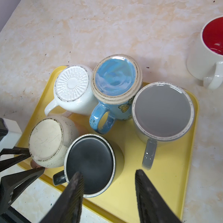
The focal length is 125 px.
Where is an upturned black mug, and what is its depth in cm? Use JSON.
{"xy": [90, 164], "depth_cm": 18.3}
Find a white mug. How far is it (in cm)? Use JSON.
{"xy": [73, 85], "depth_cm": 24.4}
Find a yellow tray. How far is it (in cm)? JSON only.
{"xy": [176, 174], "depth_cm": 23.0}
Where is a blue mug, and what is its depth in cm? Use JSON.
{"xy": [116, 77], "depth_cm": 19.5}
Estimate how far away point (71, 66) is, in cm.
25.4
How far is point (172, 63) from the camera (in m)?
0.303
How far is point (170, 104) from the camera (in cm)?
16.2
